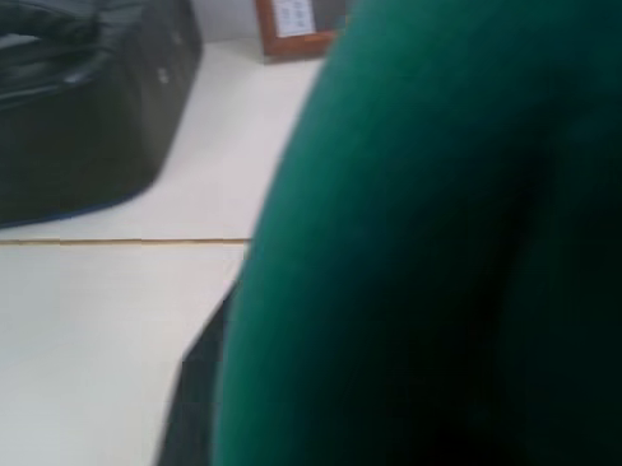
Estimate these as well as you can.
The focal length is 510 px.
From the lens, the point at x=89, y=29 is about 0.35 meters away.
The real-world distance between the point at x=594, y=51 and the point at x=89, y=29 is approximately 0.37 meters.
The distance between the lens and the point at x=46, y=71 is 0.34 meters.
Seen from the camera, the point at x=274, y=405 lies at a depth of 0.06 meters.
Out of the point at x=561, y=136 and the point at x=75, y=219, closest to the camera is the point at x=561, y=136.
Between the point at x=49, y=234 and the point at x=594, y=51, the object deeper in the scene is the point at x=49, y=234.
